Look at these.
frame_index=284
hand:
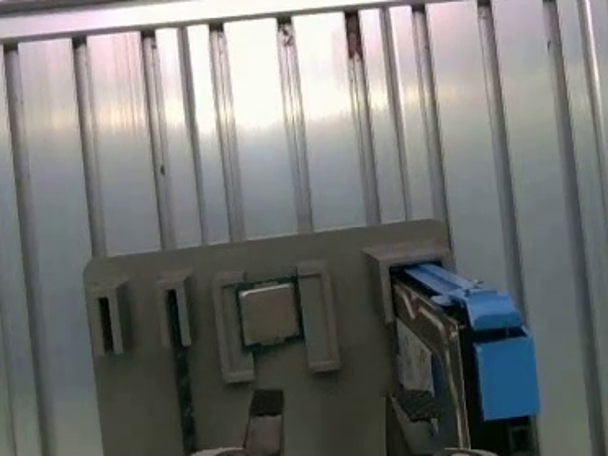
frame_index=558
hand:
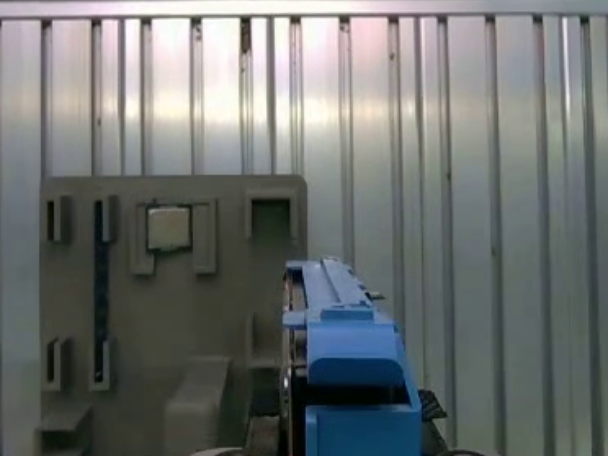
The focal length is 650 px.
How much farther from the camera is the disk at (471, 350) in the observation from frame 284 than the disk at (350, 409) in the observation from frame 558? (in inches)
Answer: 4.1 in
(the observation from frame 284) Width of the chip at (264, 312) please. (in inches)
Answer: 1.2 in
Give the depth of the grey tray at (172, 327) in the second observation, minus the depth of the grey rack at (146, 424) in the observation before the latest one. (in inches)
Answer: 5.6 in
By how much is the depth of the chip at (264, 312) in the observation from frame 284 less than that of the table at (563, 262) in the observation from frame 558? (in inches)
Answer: 6.6 in
